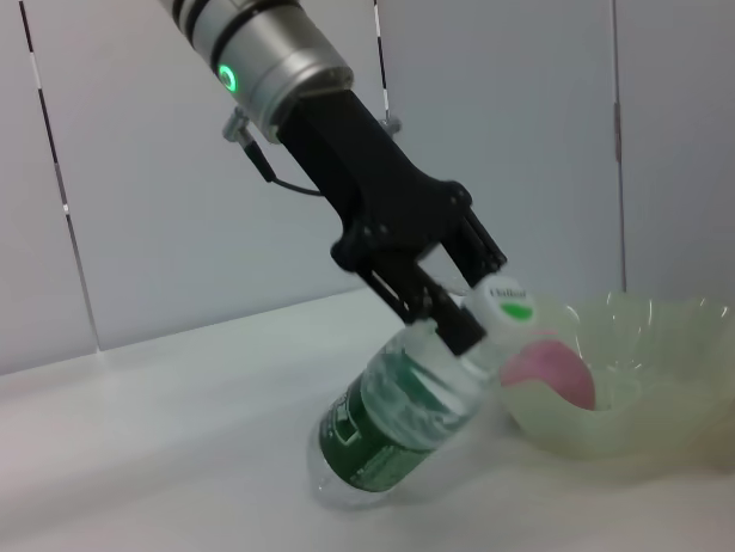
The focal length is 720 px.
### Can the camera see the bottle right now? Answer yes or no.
yes

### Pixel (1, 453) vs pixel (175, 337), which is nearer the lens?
Pixel (1, 453) and pixel (175, 337) differ in depth, and the closer of them is pixel (1, 453).

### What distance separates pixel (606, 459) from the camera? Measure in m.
The picture puts pixel (606, 459) at a depth of 0.454 metres.

